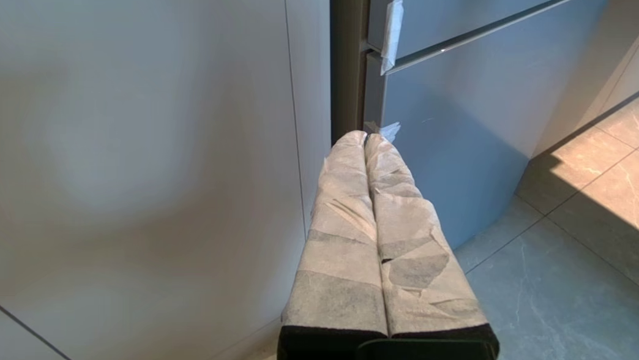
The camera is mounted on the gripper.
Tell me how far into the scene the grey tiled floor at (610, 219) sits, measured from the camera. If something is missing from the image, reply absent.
1372 millimeters.
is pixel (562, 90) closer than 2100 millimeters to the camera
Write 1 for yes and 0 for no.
1
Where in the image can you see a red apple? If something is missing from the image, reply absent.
absent
